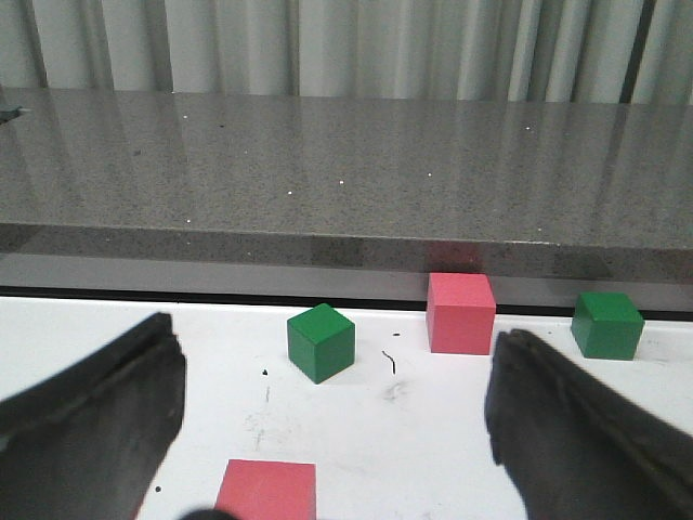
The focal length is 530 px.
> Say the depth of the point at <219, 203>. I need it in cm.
approximately 64.2 centimetres
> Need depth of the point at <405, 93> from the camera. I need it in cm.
approximately 112.4 centimetres
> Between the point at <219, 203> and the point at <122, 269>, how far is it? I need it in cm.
approximately 13.2 centimetres
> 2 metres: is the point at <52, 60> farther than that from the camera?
no
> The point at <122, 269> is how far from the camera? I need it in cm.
approximately 61.2 centimetres
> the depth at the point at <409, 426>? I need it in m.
approximately 0.461 metres
